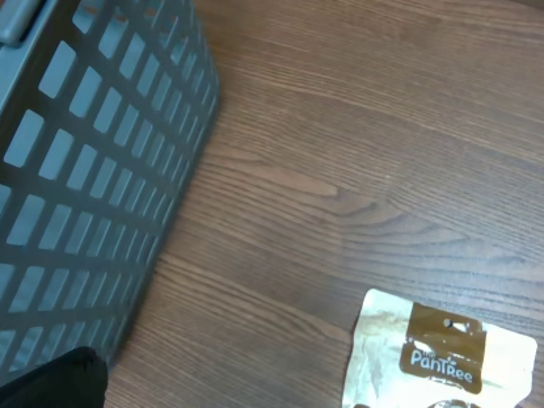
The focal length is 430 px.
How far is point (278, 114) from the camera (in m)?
0.439
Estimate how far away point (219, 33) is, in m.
0.462
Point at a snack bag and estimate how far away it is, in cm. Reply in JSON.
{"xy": [442, 366], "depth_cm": 36.3}
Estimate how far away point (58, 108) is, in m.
0.204
